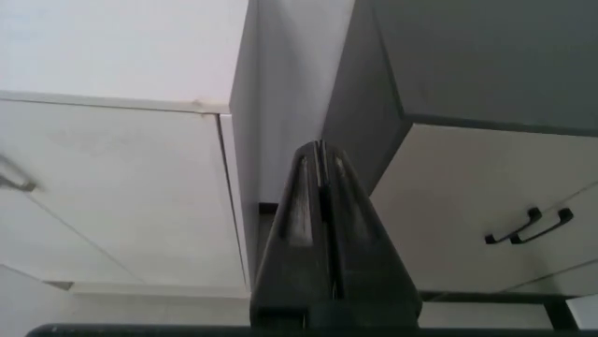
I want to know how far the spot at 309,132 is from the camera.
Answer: Depth: 31 inches.
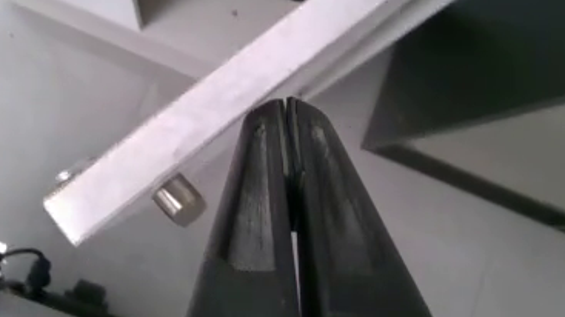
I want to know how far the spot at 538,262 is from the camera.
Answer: Depth: 46 inches.
